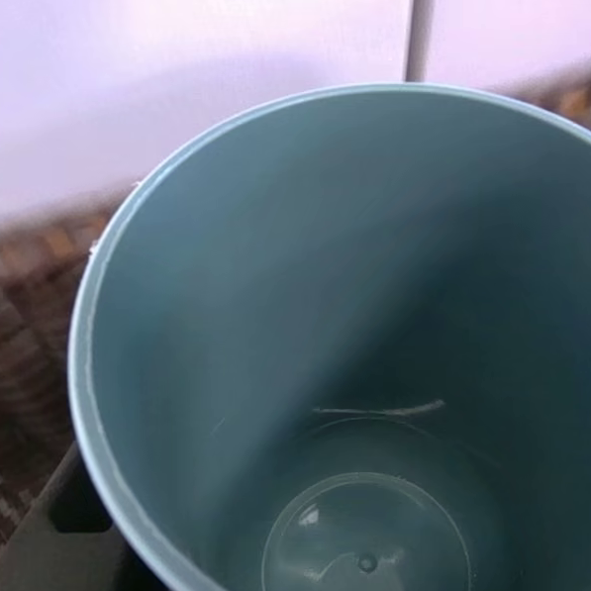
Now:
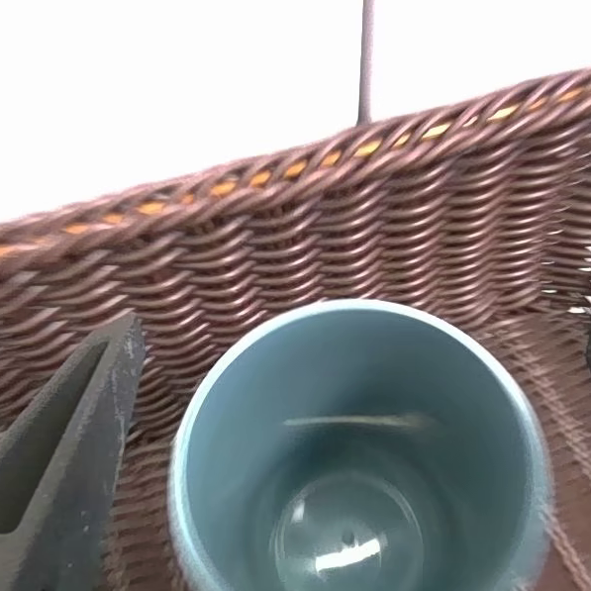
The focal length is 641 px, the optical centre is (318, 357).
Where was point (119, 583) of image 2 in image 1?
out of view
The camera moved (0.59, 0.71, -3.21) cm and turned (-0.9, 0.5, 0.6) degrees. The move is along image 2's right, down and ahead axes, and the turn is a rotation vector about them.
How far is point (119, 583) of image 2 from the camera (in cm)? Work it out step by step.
Match in image 1: out of view, so can't triangulate
Depth ≈ 22.9 cm
